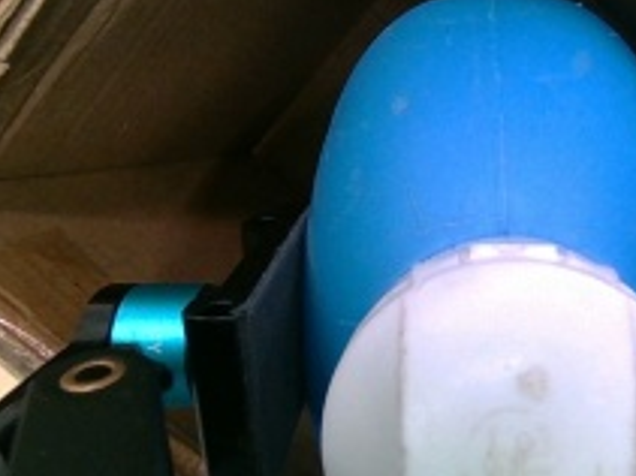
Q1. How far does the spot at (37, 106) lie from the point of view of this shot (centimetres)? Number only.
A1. 11.3

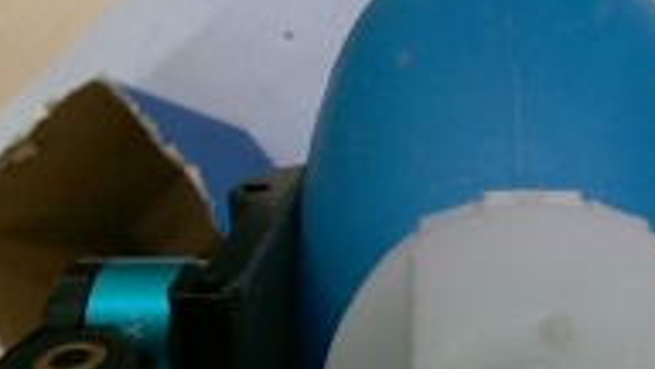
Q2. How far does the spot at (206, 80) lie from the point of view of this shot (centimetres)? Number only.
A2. 47.3

